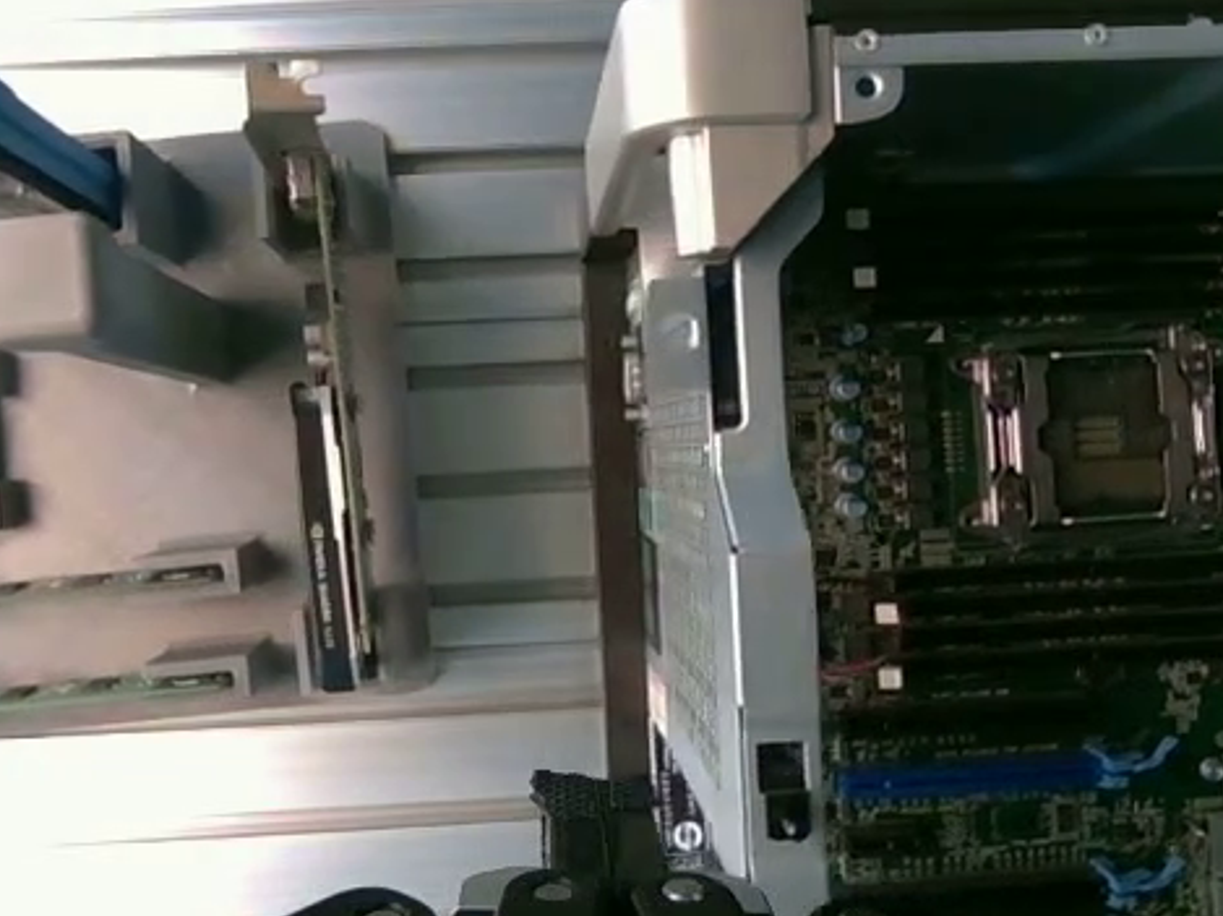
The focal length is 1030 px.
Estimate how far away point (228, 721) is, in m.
0.370
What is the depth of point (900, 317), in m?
0.363
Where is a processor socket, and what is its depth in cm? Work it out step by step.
Location: (1099, 431)
Edges: (982, 445), (1215, 422)
Span in the image = sqrt((1215 - 982)**2 + (445 - 422)**2) = 234 px
Real span ~ 8.6 cm
Depth = focal length * real span / span in the image = 1030 * 8.6 / 234 = 37.9 cm
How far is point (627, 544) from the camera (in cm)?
36.1
